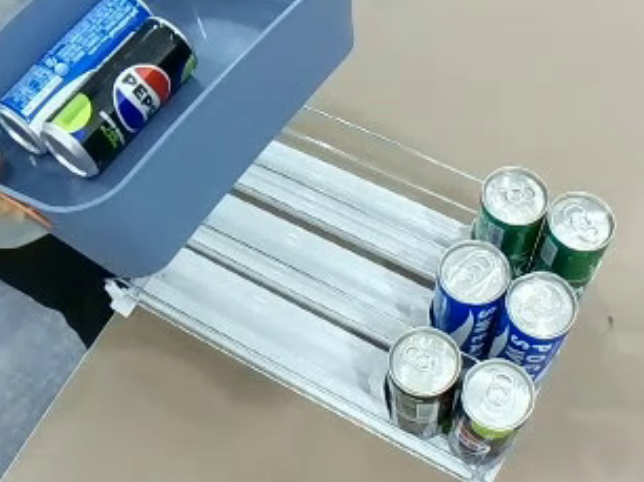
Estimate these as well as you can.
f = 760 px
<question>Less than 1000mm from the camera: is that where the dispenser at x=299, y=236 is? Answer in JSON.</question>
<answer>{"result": true}</answer>
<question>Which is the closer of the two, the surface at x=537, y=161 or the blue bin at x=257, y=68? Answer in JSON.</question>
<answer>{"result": "blue bin at x=257, y=68"}</answer>
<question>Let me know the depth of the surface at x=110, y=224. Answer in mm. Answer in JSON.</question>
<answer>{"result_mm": 412}</answer>
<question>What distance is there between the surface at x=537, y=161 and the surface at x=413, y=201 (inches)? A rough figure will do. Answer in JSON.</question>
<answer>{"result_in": 5}</answer>
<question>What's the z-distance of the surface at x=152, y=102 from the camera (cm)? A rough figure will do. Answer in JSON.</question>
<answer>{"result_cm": 51}</answer>
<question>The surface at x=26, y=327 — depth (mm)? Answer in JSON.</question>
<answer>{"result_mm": 1687}</answer>
